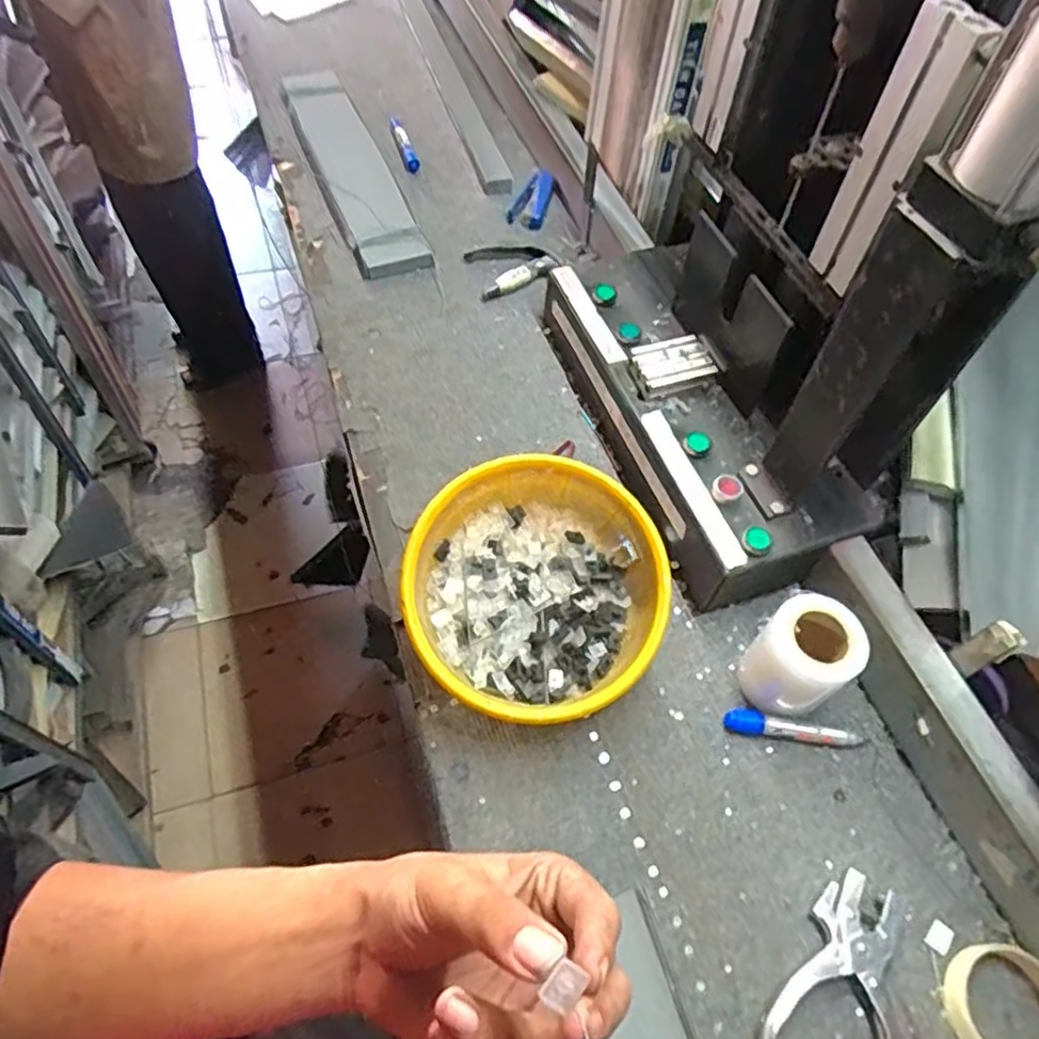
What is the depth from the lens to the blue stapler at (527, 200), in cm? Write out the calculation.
Edges: (545, 169), (523, 225)
Physical size parallel to the image plane ~ 9.0 cm
Size in the image = sqrt((545 - 523)**2 + (225 - 169)**2) = 60 px
Focal length ~ 710 px
Depth = focal length * physical size / size in the image = 710 * 9.0 / 60 = 106.5 cm
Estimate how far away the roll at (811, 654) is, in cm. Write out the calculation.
Edges: (750, 705), (848, 607)
Physical size parallel to the image plane ~ 12.4 cm
Size in the image = sqrt((848 - 750)**2 + (705 - 607)**2) = 139 px
Depth = focal length * physical size / size in the image = 710 * 12.4 / 139 = 63.3 cm
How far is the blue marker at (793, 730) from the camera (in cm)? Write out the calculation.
Edges: (722, 718), (863, 738)
Physical size parallel to the image plane ~ 13.0 cm
Size in the image = sqrt((863 - 722)**2 + (738 - 718)**2) = 142 px
Depth = focal length * physical size / size in the image = 710 * 13.0 / 142 = 65.0 cm
